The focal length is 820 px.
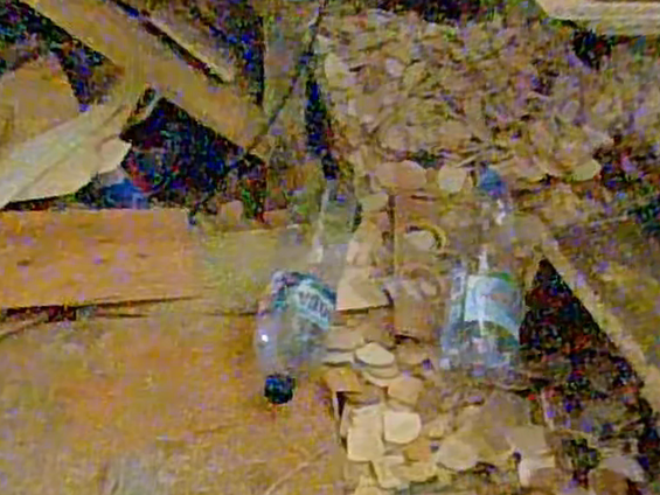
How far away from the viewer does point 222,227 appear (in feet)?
3.510

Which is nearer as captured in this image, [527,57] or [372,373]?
[372,373]

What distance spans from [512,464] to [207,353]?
1.211 ft

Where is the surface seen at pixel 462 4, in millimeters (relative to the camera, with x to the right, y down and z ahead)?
(196, -361, 1214)

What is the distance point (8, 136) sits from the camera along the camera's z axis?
1.094 m

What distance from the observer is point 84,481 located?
0.840 meters

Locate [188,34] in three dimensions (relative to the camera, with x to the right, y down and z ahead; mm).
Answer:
(-185, -279, 1082)

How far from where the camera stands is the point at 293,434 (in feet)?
2.906

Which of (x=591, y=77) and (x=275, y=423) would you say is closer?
(x=275, y=423)

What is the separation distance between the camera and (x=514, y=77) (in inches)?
46.34

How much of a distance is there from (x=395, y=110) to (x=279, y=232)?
0.887 ft

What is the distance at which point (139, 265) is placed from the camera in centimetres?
104.8

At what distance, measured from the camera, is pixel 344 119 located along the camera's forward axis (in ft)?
3.830

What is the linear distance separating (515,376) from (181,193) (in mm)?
487

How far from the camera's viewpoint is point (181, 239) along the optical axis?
106.7 cm

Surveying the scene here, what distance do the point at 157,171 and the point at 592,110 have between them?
601 mm

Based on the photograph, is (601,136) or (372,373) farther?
(601,136)

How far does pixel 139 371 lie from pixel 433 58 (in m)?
0.611

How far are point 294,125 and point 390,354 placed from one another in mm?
324

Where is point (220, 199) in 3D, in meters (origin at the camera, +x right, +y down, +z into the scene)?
(-0.144, -0.064, 1.082)

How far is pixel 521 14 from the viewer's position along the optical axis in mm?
1195
